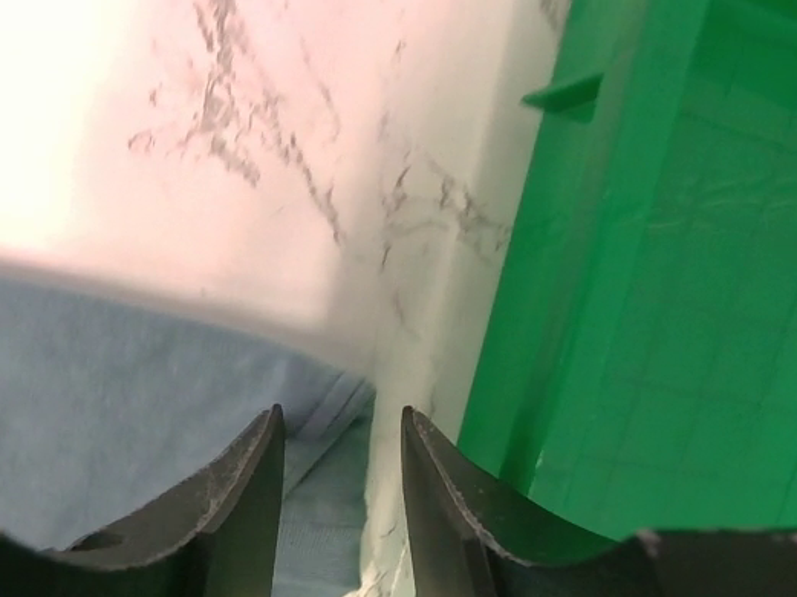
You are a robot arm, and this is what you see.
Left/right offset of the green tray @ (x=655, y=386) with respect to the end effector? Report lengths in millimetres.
That's 103 millimetres to the right.

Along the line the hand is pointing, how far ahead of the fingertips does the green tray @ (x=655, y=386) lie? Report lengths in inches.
Approximately 1.3 inches.

